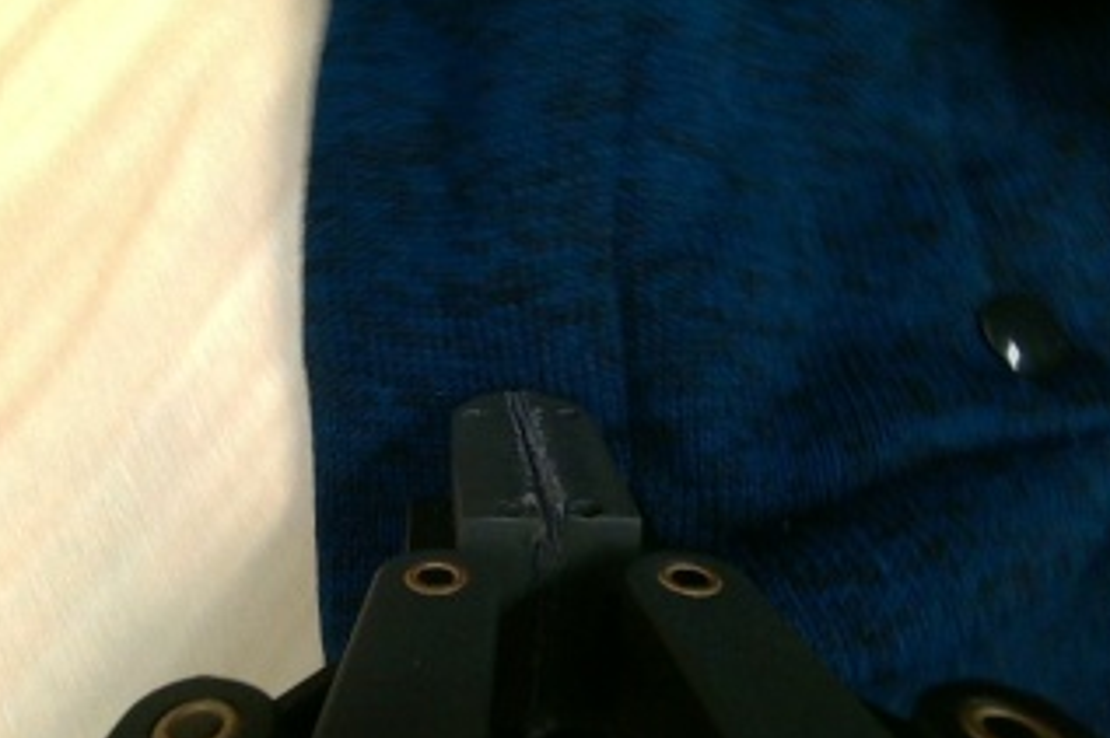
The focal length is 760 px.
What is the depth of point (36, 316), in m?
0.12
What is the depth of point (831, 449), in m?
0.10
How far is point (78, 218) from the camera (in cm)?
12.1
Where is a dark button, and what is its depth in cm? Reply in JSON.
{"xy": [1020, 337], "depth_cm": 10.6}
